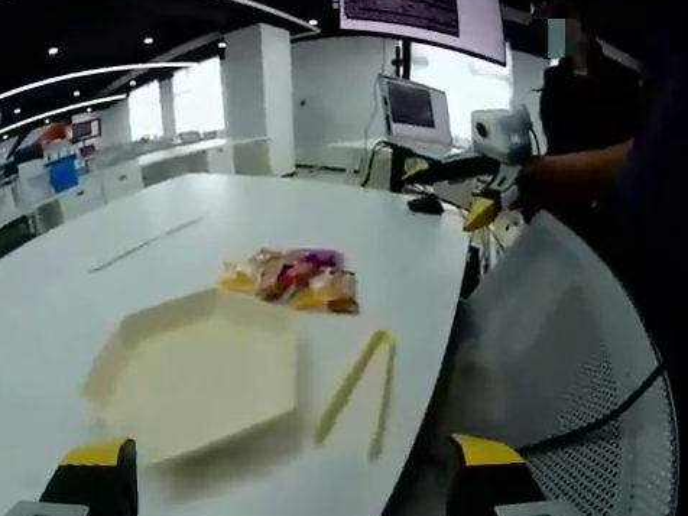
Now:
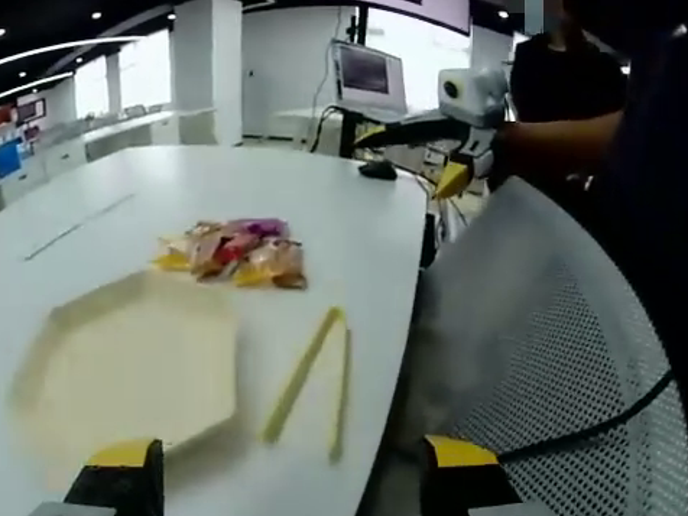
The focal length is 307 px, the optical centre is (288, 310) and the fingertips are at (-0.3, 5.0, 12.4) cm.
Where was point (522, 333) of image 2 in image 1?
[544, 360]
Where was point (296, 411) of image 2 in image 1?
[342, 417]
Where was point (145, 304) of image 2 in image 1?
[213, 319]
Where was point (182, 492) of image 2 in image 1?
[230, 485]
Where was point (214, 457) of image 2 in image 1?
[267, 453]
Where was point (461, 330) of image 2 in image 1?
[495, 360]
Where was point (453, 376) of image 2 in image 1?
[487, 403]
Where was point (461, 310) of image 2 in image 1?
[495, 341]
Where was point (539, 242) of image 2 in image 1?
[561, 272]
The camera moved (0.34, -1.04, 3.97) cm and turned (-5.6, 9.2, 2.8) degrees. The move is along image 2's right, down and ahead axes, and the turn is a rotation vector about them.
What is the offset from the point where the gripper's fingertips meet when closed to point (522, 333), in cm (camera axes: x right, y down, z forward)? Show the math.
In image 1: (544, 360)
Lens distortion: too large to triangulate
Depth by eye ≈ 17.4 cm
Right of the camera ≈ 16.9 cm
Down from the camera ≈ 1.6 cm
From the fingertips = (right, down, depth) - fingertips = (16.9, 1.6, 17.4) - (-0.3, 5.0, 12.4) = (17.2, -3.4, 5.0) cm
Would closing now pinch that exact spot? no
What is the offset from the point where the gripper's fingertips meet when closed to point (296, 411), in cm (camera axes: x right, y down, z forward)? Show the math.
In image 1: (342, 417)
Lens distortion: too large to triangulate
Depth by eye ≈ 21.6 cm
Right of the camera ≈ 0.6 cm
Down from the camera ≈ 7.4 cm
From the fingertips = (right, down, depth) - fingertips = (0.6, 7.4, 21.6) - (-0.3, 5.0, 12.4) = (0.9, 2.4, 9.2) cm
Would closing now pinch that exact spot? no
